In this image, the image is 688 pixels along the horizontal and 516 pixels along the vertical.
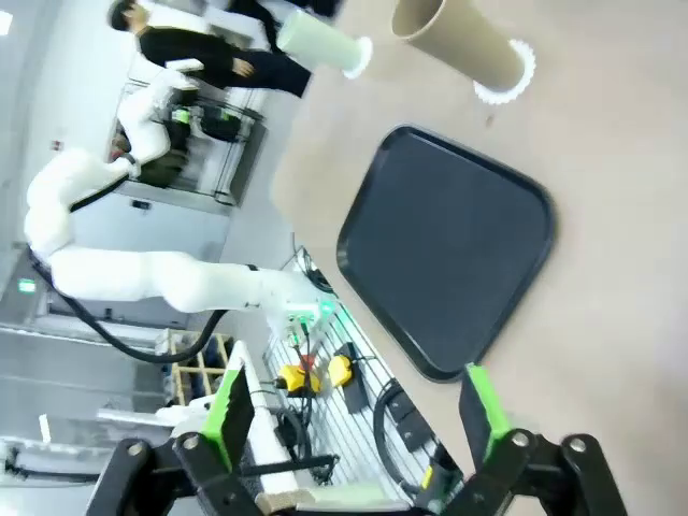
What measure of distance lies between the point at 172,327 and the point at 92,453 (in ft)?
9.061

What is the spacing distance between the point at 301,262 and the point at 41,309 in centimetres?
471.6

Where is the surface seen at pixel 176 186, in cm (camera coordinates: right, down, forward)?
(-188.8, -94.8, 399.9)

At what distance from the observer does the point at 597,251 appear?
1.042ft

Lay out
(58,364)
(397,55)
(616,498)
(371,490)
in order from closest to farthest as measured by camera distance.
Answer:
(616,498) → (397,55) → (371,490) → (58,364)

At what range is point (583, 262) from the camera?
0.329 m

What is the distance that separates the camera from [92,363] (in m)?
2.930

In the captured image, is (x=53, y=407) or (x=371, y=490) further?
(x=53, y=407)

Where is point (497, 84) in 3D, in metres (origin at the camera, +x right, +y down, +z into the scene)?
(0.182, -0.226, 0.409)

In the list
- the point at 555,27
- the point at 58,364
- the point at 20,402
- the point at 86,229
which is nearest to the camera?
the point at 555,27

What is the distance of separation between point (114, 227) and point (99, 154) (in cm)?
80.3

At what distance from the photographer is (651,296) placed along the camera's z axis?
0.266m

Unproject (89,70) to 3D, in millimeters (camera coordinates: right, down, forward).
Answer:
(-2523, -1979, 2870)

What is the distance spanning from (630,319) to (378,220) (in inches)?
15.58

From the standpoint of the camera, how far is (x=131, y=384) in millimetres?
3038

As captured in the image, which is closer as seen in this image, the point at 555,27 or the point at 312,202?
the point at 555,27

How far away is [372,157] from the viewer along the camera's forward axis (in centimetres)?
63.4

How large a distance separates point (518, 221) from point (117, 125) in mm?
4091

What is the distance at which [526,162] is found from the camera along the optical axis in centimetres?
39.3

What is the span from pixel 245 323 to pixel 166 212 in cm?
154.5

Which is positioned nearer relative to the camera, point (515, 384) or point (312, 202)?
point (515, 384)

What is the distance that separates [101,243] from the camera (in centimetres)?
356.6

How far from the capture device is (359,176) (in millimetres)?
659
